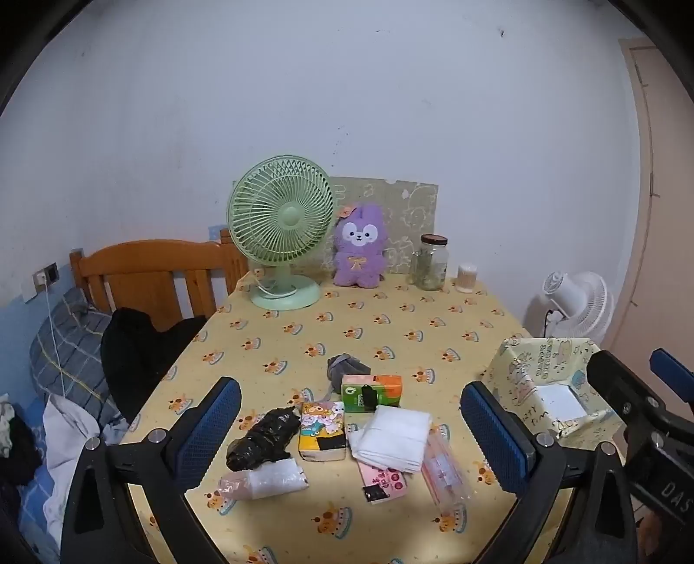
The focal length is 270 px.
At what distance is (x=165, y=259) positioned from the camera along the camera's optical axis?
731 millimetres

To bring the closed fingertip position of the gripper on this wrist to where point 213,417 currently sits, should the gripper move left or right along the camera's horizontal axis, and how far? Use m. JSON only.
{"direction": "left", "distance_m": 0.051}

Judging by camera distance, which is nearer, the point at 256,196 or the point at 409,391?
the point at 409,391

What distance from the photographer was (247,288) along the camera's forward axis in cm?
66.4

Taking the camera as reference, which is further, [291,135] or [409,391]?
[291,135]

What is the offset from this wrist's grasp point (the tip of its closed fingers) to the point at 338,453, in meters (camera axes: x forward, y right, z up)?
(0.125, -0.012, -0.126)

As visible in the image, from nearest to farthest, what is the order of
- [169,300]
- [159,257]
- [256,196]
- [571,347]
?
[571,347], [256,196], [159,257], [169,300]

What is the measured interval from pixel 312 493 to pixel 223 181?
777 mm

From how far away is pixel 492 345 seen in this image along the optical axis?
466 mm

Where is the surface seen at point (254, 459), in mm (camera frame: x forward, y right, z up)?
(223, -96, -157)

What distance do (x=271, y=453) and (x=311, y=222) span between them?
1.319 ft

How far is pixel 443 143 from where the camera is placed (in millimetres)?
625

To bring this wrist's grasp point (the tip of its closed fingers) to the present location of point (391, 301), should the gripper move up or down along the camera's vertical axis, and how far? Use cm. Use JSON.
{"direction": "up", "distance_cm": 3.9}

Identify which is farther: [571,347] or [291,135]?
[291,135]

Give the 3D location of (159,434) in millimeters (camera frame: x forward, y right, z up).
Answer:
(64, -63, -43)

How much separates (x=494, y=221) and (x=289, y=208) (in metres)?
0.629

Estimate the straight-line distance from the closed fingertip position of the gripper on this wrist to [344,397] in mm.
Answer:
200

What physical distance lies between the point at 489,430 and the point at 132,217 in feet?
3.527

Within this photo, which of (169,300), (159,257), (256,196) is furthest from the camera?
(169,300)

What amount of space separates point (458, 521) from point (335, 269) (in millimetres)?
618

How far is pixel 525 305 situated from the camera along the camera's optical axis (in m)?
0.847

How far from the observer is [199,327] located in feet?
2.707

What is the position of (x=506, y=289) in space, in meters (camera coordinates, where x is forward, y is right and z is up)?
(0.821, 0.545, 0.048)

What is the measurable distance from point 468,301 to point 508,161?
470 millimetres

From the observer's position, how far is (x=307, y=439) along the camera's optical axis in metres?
0.261

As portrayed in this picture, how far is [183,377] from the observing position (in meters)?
0.357

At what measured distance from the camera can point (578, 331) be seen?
609mm
